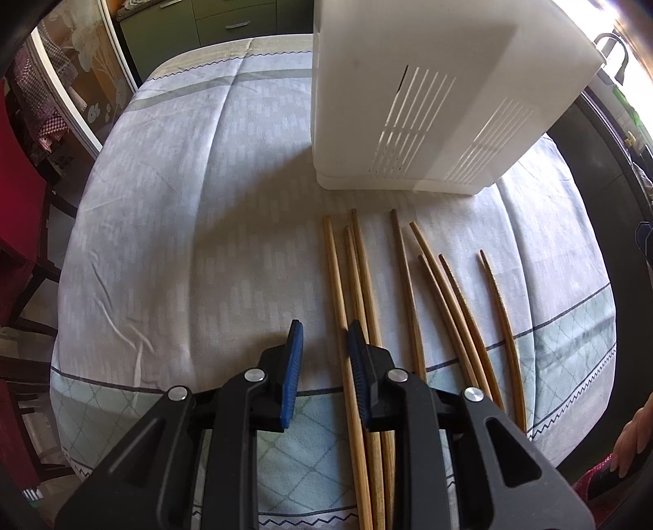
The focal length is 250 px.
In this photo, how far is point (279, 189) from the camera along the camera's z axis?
156 mm

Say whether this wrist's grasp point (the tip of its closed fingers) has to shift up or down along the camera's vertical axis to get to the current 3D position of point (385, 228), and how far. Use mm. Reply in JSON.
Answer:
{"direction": "up", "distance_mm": 59}

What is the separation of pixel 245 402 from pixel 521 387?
179mm

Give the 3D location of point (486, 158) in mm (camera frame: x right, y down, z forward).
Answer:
(99, -67, 120)

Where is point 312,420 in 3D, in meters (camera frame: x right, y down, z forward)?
(-0.006, 0.081, 0.116)

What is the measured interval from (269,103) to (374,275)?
173 millimetres

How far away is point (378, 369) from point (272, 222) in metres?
0.10

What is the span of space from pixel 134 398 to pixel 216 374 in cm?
6.5

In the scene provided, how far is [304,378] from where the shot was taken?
0.12m

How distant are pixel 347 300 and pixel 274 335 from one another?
0.04m

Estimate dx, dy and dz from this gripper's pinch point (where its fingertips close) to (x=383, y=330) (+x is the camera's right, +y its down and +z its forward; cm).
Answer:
(3.3, 0.1, 0.3)

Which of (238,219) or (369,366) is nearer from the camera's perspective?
(369,366)

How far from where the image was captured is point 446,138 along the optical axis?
0.11 meters

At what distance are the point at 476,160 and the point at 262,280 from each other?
0.481ft

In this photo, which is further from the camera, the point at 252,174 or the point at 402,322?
the point at 252,174

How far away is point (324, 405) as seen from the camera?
0.12 meters

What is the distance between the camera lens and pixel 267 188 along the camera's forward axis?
0.16 m

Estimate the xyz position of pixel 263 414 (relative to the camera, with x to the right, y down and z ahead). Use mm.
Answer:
(-18, 44, 65)

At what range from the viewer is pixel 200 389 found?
11.4 centimetres

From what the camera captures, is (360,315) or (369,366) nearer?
(369,366)

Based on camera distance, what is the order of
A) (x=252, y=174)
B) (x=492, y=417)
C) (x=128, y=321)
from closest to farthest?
(x=492, y=417), (x=128, y=321), (x=252, y=174)

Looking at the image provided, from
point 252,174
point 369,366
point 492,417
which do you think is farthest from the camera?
point 252,174

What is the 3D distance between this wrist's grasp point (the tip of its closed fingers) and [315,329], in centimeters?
0.5

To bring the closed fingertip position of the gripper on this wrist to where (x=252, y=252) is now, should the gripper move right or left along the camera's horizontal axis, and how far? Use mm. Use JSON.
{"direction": "left", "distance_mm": 41}

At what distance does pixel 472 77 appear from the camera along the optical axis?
2.64 inches

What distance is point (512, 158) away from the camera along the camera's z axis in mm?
116

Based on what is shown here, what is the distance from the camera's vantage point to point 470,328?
0.14 metres
